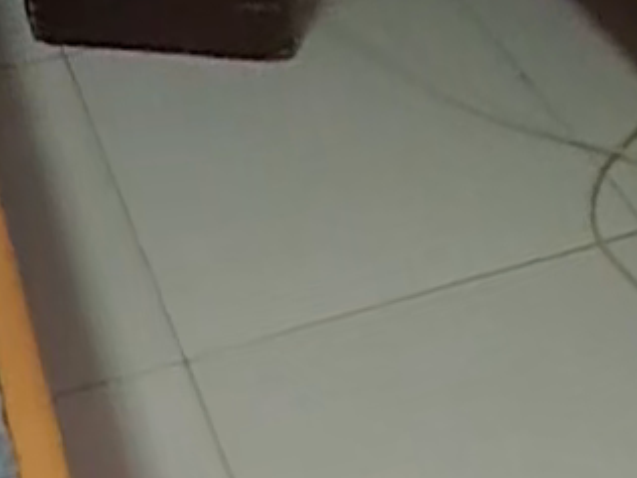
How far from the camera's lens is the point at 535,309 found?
139.9cm

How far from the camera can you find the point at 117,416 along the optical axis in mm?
1385

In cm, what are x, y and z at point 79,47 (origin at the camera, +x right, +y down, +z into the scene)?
(-36.7, -29.4, 189.3)

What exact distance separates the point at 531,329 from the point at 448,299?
0.104m

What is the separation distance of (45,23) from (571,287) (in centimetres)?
97.8

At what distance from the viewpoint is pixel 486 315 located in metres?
1.393

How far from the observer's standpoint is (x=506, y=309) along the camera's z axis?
1390mm

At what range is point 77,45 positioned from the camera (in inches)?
74.70

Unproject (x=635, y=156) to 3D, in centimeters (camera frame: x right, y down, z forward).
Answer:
(41.6, -10.8, 156.8)

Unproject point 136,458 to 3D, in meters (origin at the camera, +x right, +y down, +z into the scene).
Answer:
(-0.213, 0.257, 1.416)

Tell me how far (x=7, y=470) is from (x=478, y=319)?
73.6cm

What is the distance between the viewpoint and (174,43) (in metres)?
1.773

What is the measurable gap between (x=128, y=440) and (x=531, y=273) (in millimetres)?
506

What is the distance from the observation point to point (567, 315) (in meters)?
1.397

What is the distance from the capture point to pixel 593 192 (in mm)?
1498

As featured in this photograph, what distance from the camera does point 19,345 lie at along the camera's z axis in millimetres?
980
